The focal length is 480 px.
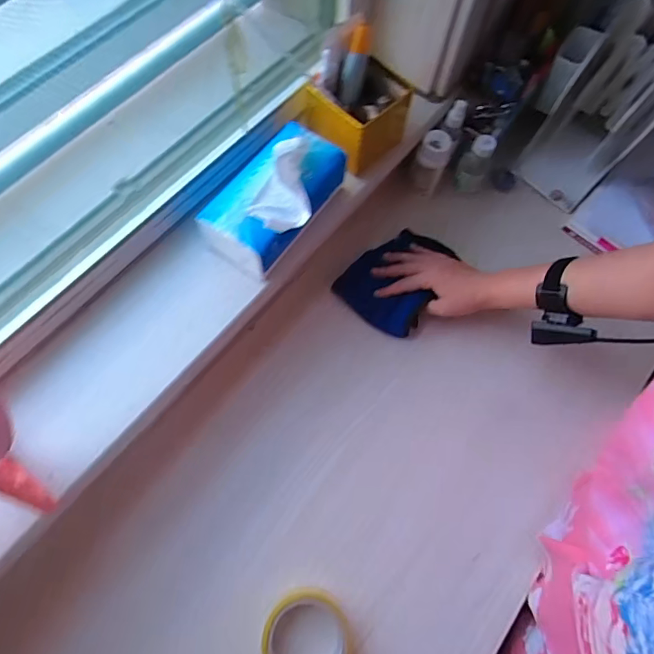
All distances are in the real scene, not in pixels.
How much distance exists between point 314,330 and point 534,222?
419 millimetres

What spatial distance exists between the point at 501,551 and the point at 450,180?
1.825 feet

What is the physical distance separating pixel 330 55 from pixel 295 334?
357 mm

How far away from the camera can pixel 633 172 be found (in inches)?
29.92

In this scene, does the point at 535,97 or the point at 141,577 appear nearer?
the point at 141,577

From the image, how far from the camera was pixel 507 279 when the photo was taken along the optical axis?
2.055ft

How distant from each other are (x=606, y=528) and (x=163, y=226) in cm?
53.9

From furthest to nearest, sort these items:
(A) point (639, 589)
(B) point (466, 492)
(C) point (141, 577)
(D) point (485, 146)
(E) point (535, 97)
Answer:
1. (E) point (535, 97)
2. (D) point (485, 146)
3. (B) point (466, 492)
4. (C) point (141, 577)
5. (A) point (639, 589)

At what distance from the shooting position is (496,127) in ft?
2.493

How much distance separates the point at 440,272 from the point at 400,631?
1.508ft

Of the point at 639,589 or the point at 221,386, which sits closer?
the point at 639,589

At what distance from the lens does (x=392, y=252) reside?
72.2cm

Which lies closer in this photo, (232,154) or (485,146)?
(232,154)

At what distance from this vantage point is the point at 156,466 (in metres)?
0.605

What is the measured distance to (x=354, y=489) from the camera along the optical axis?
61.9 cm

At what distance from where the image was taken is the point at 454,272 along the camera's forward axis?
2.183 ft

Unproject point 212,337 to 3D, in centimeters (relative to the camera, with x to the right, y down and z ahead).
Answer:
(-13.9, 1.3, 57.7)

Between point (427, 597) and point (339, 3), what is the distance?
0.838 meters

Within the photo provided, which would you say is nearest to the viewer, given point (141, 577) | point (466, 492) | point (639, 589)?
point (639, 589)

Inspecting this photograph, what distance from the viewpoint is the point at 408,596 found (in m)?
0.591

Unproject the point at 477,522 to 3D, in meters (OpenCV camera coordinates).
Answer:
(0.195, 0.252, 0.614)

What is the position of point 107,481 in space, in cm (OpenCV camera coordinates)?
(-26.9, 18.9, 58.2)

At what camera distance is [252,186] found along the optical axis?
545mm
